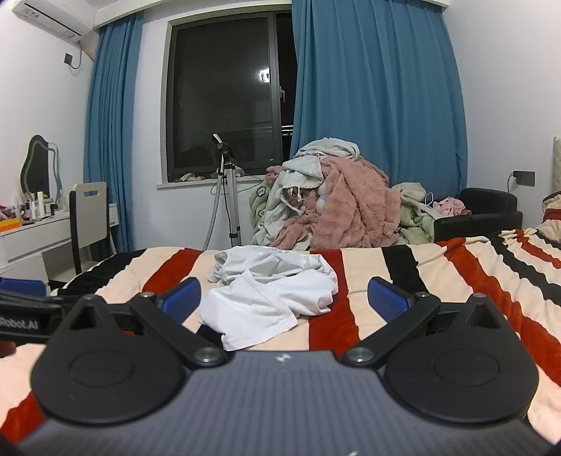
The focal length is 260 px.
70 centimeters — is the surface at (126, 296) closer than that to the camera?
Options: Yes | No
Yes
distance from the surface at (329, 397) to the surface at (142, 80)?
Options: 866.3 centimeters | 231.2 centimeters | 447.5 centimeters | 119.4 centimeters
231.2 centimeters
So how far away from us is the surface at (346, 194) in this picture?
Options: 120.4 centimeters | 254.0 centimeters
120.4 centimeters
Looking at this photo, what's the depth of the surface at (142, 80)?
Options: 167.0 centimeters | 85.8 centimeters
167.0 centimeters
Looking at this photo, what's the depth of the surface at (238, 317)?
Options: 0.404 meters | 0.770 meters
0.404 meters
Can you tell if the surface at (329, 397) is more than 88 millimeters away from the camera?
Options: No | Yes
No
